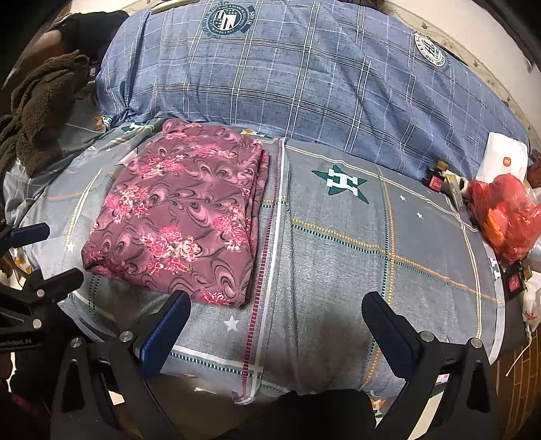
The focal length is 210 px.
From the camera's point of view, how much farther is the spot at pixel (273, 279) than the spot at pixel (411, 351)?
The spot at pixel (273, 279) is 16.3 cm farther back.
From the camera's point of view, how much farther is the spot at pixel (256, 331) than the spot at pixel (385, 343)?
The spot at pixel (256, 331) is 11.6 cm farther back.
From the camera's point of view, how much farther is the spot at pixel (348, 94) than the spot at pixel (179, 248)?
The spot at pixel (348, 94) is 19.7 cm farther back.
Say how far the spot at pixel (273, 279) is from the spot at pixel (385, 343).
It comes to 15.2 cm.
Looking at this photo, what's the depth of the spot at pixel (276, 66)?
About 38.2 cm.
